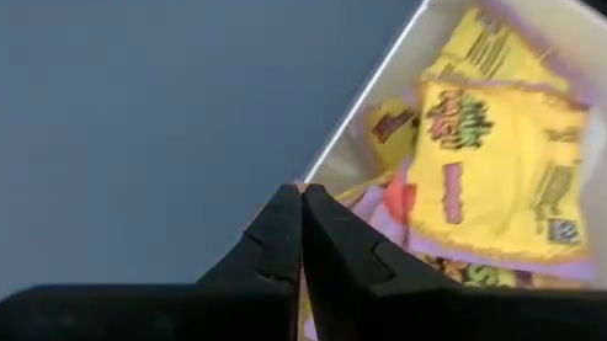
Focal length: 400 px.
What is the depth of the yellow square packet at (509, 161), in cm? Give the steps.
Physical size: about 7.2 cm
Endpoints: (494, 265), (521, 86)
Size in the image = sqrt((521 - 494)^2 + (265 - 86)^2) = 181 px
Depth = focal length * physical size / size in the image = 400 * 7.2 / 181 = 15.9 cm
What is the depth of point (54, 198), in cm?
20.6
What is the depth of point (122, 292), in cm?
3.4
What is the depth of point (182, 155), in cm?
20.7
